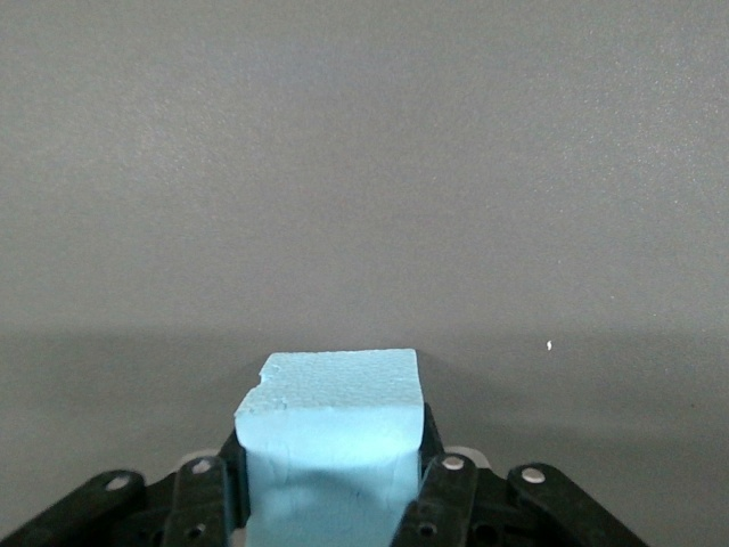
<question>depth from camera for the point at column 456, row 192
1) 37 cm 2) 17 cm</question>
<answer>2</answer>
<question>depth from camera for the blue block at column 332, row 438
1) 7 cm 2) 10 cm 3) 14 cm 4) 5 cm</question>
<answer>3</answer>
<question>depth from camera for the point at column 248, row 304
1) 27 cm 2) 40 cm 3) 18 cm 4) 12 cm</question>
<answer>3</answer>
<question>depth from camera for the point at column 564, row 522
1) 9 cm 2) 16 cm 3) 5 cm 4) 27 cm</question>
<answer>1</answer>
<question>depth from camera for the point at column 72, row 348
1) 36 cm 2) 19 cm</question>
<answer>2</answer>
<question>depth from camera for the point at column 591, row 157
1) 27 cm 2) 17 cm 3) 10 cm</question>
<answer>2</answer>
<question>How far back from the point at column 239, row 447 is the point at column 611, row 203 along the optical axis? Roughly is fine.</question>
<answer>4 cm</answer>
